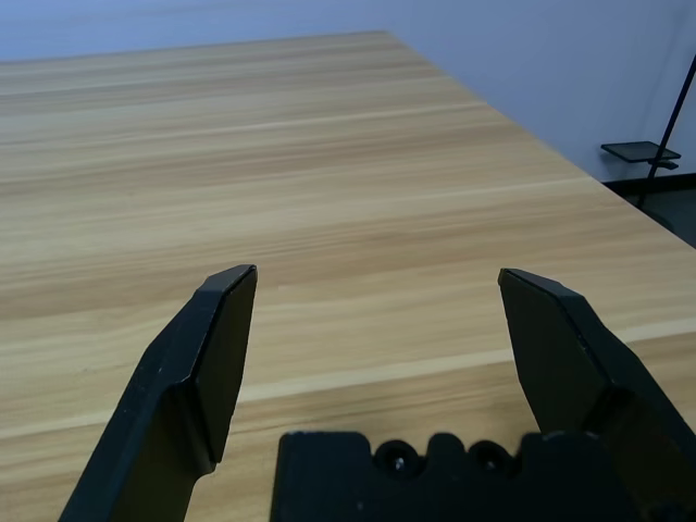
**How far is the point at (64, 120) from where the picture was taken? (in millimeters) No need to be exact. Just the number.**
503

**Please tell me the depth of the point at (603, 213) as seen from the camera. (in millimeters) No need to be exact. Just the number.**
304

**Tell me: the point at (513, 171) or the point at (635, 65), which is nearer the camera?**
point at (513, 171)

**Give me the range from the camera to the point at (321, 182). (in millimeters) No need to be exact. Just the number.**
357

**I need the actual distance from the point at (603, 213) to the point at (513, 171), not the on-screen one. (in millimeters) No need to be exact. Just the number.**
77

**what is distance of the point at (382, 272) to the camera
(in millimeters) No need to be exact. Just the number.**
257

